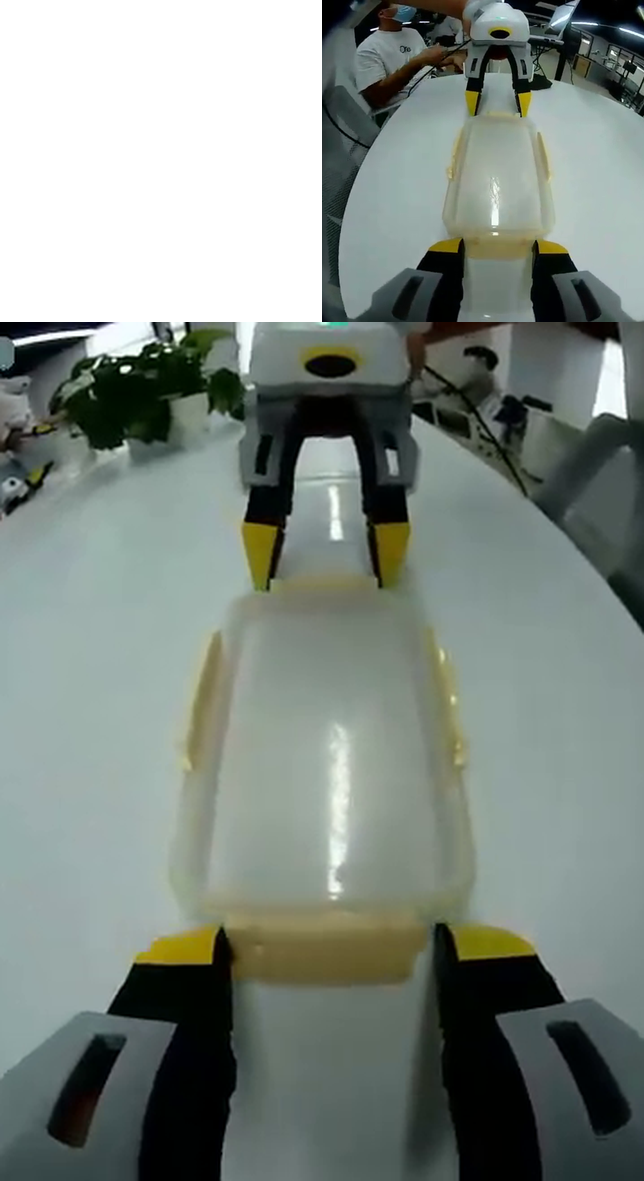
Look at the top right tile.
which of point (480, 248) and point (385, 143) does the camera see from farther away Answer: point (385, 143)
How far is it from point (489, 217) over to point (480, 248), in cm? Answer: ~3.1 cm
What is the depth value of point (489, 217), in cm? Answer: ~12.4 cm
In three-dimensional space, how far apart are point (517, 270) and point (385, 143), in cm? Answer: ~27.9 cm
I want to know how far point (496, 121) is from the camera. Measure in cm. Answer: ~20.5 cm
